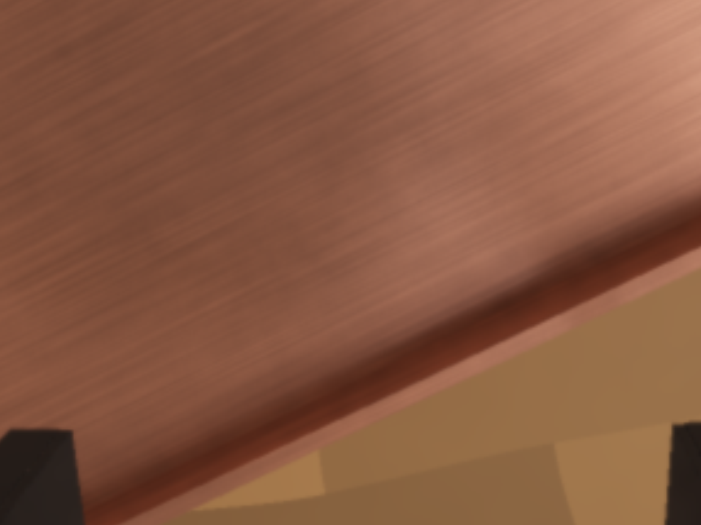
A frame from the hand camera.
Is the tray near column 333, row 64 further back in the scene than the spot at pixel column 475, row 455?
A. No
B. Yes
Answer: A
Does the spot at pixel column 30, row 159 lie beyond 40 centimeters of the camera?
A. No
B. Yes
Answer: A
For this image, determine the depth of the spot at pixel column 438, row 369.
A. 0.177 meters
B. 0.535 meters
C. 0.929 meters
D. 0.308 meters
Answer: A
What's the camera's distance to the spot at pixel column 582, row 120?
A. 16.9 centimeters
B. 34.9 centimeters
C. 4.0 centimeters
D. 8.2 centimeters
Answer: A
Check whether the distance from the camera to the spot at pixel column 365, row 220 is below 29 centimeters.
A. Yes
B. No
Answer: A
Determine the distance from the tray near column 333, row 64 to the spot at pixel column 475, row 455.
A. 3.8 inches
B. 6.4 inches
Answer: A
